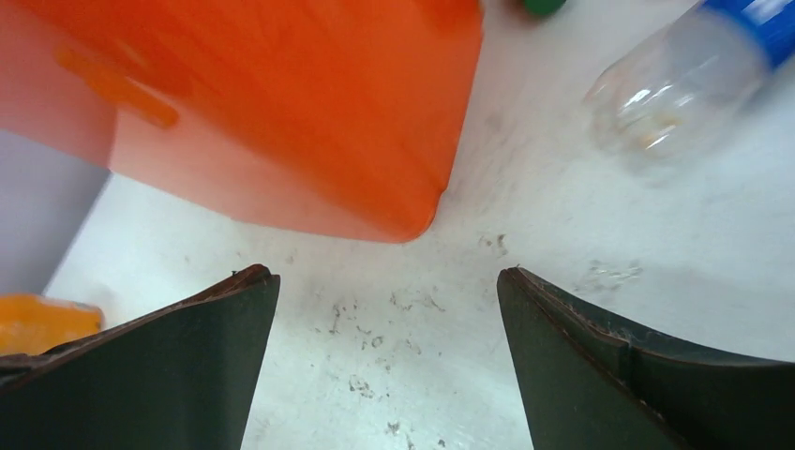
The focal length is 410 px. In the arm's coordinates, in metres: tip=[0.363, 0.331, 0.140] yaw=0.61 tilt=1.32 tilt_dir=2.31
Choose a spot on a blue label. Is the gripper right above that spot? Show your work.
Blue label: pixel (773, 37)
Spot straight below the gripper: (480, 328)
Offset right in the image ≈ 0.169 m
Offset up in the image ≈ 0.116 m
Image right, in the arm's axes = (cos(yaw), sin(yaw)) = (cos(0.61), sin(0.61)) = (0.820, 0.573)
Image up, in the arm's axes = (-sin(yaw), cos(yaw)) = (-0.573, 0.820)
Move = offset right * image right + offset up * image up = 0.169 * (0.820, 0.573) + 0.116 * (-0.573, 0.820) = (0.072, 0.192) m
Target = tip + move = (0.363, 0.331) + (0.072, 0.192) = (0.435, 0.523) m
Length of the move = sqrt(0.072^2 + 0.192^2) = 0.205 m
Lined up (within 0.02 m)? 0.205 >= 0.02, so no
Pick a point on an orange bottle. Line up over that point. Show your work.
Orange bottle: pixel (291, 98)
Spot straight below the gripper: (480, 328)
Offset right in the image ≈ -0.025 m
Offset up in the image ≈ 0.065 m
Image right, in the arm's axes = (cos(yaw), sin(yaw)) = (cos(0.61), sin(0.61)) = (0.820, 0.573)
Image up, in the arm's axes = (-sin(yaw), cos(yaw)) = (-0.573, 0.820)
Move = offset right * image right + offset up * image up = -0.025 * (0.820, 0.573) + 0.065 * (-0.573, 0.820) = (-0.058, 0.039) m
Target = tip + move = (0.363, 0.331) + (-0.058, 0.039) = (0.305, 0.370) m
Length of the move = sqrt((-0.058)^2 + 0.039^2) = 0.070 m
Already lined up (within 0.02 m)? 0.070 >= 0.02, so no
